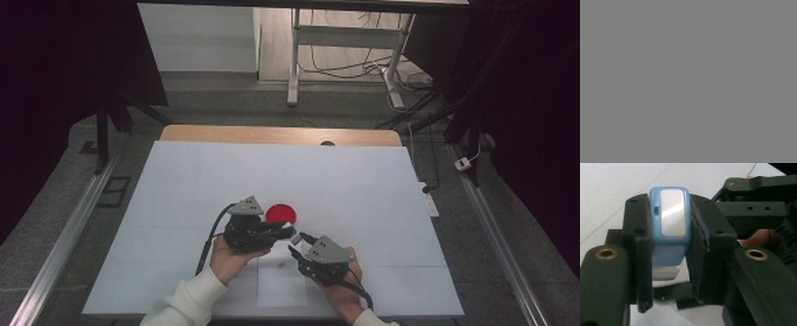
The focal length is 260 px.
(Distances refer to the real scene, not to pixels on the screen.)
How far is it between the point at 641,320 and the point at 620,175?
0.17m

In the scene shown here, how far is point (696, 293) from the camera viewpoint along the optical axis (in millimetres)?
98

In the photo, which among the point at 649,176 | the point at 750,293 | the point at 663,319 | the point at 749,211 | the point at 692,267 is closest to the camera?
the point at 750,293

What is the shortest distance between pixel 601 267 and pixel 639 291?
0.072 feet

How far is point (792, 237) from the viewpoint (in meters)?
0.16

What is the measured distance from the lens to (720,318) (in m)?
0.23

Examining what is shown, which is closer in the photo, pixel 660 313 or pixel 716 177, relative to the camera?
pixel 660 313

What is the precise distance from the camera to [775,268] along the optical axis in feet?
0.25

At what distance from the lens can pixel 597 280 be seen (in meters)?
0.07

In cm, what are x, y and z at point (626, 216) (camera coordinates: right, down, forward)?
(-2.4, -1.0, 9.5)

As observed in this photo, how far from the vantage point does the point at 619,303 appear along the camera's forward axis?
5.9 cm

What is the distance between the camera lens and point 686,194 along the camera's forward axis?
0.11 meters

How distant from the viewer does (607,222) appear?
233 millimetres

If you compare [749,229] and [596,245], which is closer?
[749,229]

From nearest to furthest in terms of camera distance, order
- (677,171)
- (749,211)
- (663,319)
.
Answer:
(749,211), (663,319), (677,171)

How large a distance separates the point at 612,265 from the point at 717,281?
0.04m

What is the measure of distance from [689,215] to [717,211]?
1.1 centimetres

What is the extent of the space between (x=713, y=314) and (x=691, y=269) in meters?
0.14

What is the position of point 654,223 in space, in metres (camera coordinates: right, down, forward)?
(-0.014, -0.008, 0.101)

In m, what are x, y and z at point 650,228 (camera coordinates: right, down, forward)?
(-0.014, -0.006, 0.090)

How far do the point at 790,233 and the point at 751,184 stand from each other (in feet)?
0.12

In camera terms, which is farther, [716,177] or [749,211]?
[716,177]

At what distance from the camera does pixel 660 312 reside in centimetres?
19.8
